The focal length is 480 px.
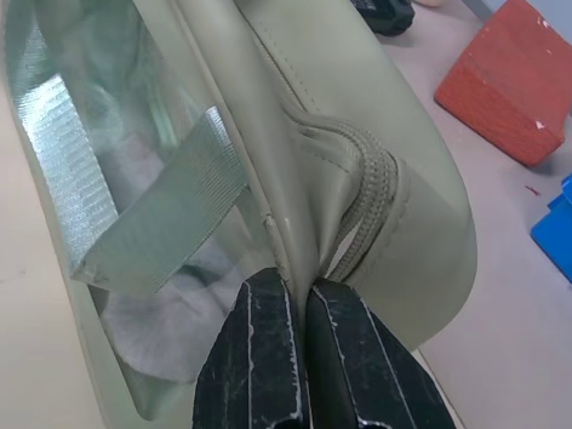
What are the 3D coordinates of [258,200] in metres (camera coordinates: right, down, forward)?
(-0.005, -0.003, 0.095)

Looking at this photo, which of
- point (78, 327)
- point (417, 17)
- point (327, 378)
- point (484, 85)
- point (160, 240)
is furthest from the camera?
point (417, 17)

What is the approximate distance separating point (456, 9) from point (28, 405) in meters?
0.67

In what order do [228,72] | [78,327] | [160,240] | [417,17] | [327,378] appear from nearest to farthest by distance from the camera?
[327,378] → [228,72] → [160,240] → [78,327] → [417,17]

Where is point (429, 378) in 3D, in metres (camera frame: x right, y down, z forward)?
(0.020, 0.023, 0.066)

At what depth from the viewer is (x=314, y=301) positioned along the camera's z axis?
0.09m

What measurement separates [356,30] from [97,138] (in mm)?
114

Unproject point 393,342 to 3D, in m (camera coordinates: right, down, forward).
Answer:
(0.016, 0.019, 0.071)

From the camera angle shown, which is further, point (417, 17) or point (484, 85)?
point (417, 17)

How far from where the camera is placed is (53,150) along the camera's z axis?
0.572ft

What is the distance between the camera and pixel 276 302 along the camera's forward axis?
3.08 inches

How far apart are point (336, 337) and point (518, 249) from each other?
35.9 cm

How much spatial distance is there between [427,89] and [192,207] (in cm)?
42.9

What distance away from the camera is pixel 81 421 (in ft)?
0.61

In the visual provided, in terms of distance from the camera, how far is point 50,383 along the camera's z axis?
0.622ft

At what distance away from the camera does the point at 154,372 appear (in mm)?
180

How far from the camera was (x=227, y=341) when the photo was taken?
0.07 meters

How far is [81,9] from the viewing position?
0.596 ft

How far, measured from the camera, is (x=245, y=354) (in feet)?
0.22

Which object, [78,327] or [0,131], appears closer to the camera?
[78,327]

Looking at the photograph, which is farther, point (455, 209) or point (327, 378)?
point (455, 209)

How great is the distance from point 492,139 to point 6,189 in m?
0.41
